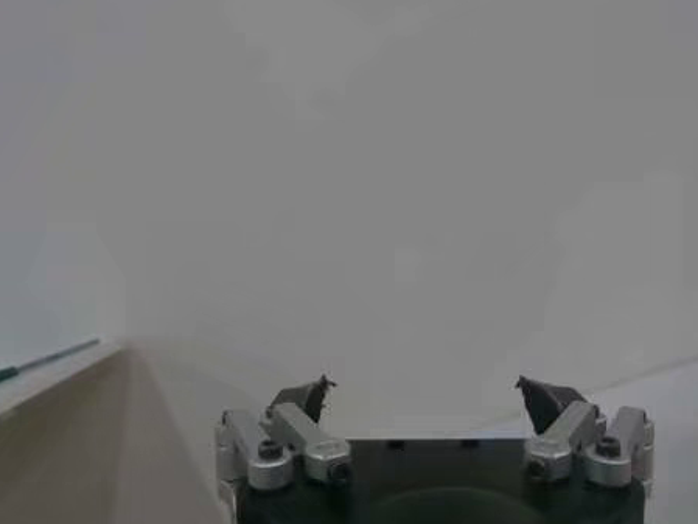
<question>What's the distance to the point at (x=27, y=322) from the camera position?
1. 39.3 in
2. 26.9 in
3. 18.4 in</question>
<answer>2.</answer>
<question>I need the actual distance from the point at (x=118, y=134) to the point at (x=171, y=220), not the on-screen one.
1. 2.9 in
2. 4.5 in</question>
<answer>2.</answer>
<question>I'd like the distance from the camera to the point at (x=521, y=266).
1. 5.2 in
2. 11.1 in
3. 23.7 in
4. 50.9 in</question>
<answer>3.</answer>
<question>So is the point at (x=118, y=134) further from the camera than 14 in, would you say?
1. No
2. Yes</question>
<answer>2.</answer>
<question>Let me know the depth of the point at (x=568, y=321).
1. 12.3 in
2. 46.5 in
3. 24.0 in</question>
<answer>3.</answer>
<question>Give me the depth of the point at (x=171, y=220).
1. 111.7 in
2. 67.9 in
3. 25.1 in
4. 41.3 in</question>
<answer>3.</answer>
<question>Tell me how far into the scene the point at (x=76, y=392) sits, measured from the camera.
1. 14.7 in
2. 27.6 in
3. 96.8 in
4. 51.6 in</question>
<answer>2.</answer>
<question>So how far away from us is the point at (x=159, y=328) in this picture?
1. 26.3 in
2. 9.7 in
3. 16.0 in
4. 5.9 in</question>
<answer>1.</answer>
